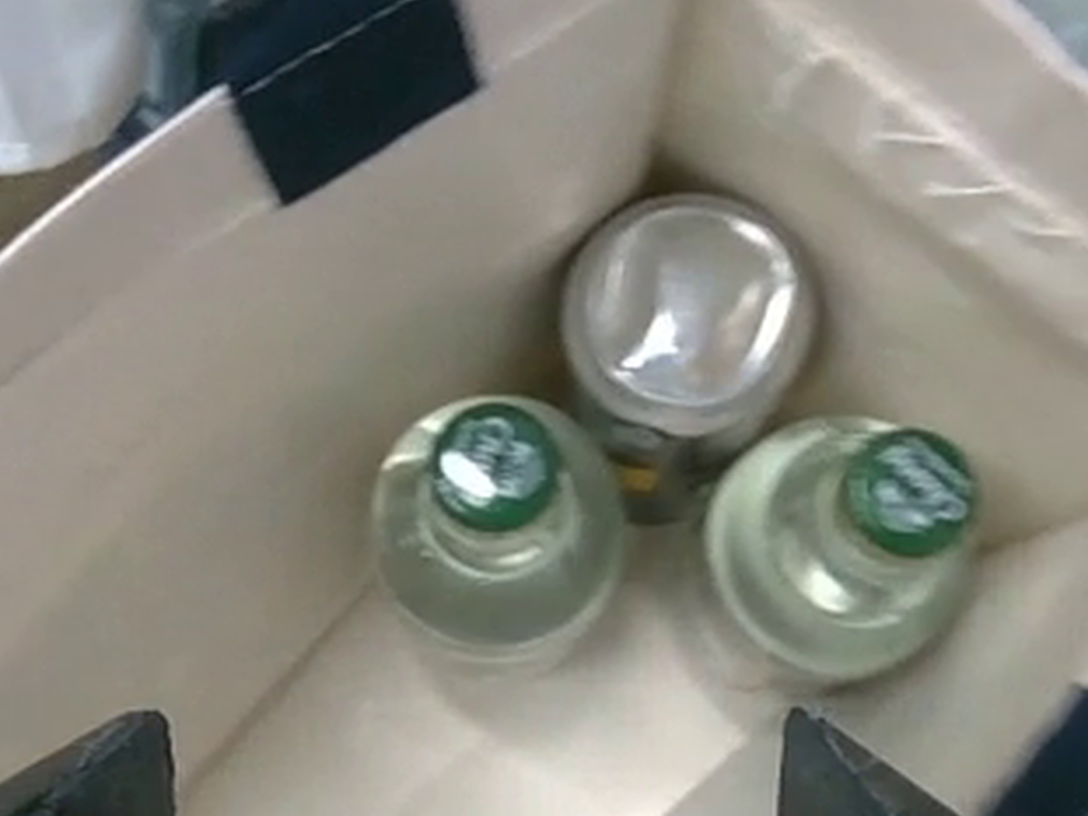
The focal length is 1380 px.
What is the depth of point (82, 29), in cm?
20.1
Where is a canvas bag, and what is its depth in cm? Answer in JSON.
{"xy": [26, 565], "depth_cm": 26.1}
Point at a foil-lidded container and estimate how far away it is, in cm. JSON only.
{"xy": [687, 309], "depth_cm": 30.5}
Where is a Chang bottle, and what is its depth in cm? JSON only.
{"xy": [502, 527], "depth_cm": 28.0}
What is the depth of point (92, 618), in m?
0.30
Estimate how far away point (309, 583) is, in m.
0.40
